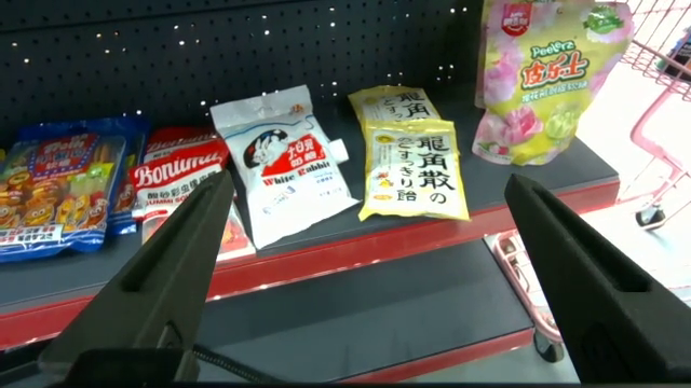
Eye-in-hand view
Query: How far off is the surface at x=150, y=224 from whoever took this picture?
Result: Roughly 40.2 cm
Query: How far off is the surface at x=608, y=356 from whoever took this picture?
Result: Roughly 7.9 cm
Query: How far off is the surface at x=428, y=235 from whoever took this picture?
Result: Roughly 44.1 cm
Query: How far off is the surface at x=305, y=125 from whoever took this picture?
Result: Roughly 48.6 cm
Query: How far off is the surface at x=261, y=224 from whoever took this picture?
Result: Roughly 41.7 cm
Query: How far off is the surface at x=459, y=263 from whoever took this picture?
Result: Roughly 84.0 cm
